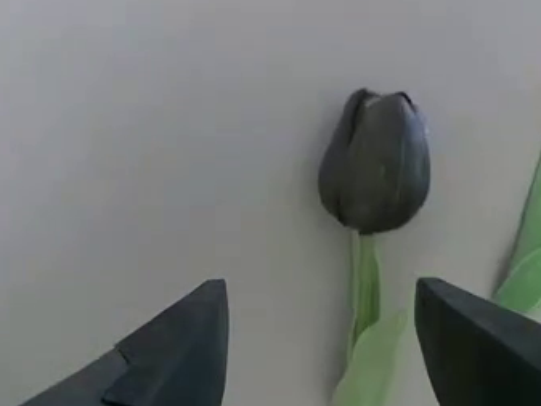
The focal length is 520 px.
Now find how far the black tulip at (373, 161) is from pixel (395, 270).
6.4 cm.
Now find how far pixel (485, 381) is from pixel (209, 300).
4.6 cm.
Now find how far pixel (410, 143) is from pixel (504, 273).
10.0 cm.
Now find how far pixel (336, 320) is from pixel (84, 307).
8.8 cm.
Please tell me the depth of the black tulip at (373, 161) as seen from the camera.
14.7 cm.
Which of pixel (336, 320) and pixel (209, 300) is at the front, depth-wise?
Pixel (209, 300).
What's the z-distance of pixel (410, 143) from the camera?
14.6 cm.
Less than 9 cm from the camera: is that where pixel (395, 270) is?
Nope.
